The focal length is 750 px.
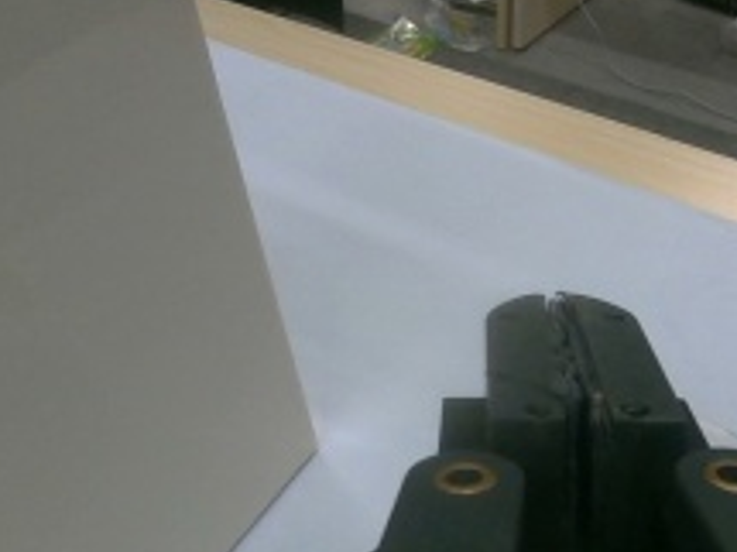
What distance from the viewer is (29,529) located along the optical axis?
0.157m

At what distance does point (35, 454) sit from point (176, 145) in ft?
0.213

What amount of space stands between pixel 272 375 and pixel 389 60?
0.303m

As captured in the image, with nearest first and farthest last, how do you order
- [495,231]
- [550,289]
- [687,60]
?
1. [550,289]
2. [495,231]
3. [687,60]

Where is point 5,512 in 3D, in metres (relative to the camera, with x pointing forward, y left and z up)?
(0.151, 0.067, -0.045)

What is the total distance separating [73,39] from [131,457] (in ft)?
0.295

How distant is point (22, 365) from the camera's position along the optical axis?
143mm

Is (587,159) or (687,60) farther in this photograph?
(687,60)

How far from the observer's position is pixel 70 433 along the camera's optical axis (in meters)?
0.157

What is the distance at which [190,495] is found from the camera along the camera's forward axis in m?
0.196

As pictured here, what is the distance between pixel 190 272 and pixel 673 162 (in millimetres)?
281

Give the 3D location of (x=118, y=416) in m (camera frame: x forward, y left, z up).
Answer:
(0.166, 0.052, -0.030)

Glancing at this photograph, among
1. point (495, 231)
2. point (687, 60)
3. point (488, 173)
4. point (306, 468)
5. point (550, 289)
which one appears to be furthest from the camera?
point (687, 60)

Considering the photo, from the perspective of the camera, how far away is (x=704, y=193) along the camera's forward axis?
1.127 feet

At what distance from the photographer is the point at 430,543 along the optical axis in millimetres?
60

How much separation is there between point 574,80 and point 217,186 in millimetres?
1576

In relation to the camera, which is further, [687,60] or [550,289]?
[687,60]

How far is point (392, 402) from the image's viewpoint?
25.3cm

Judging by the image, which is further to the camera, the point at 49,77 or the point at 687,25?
the point at 687,25

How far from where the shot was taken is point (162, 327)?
168 millimetres

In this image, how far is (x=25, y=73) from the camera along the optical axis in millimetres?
125

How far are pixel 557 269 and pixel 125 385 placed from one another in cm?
18.1

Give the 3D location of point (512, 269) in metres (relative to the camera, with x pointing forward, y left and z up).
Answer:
(0.295, -0.058, 0.003)
